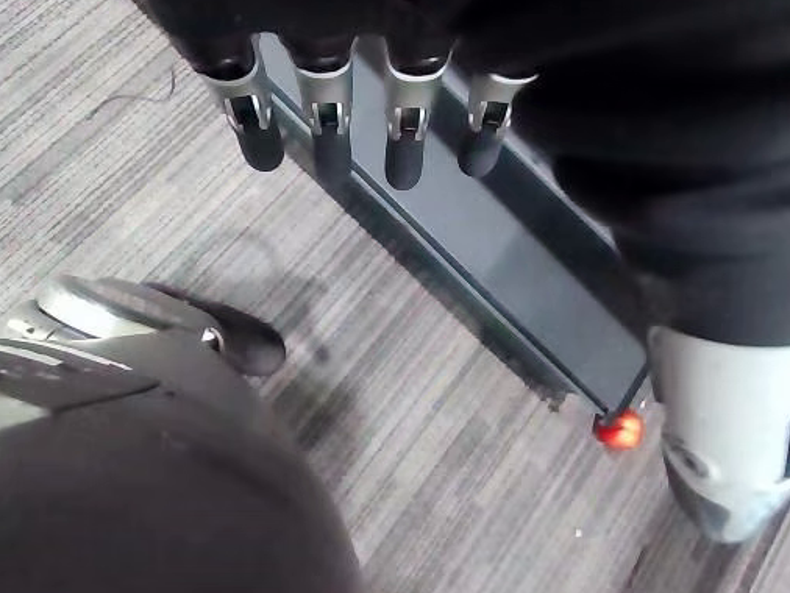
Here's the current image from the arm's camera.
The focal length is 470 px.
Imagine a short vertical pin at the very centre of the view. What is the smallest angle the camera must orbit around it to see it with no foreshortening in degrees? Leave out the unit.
74
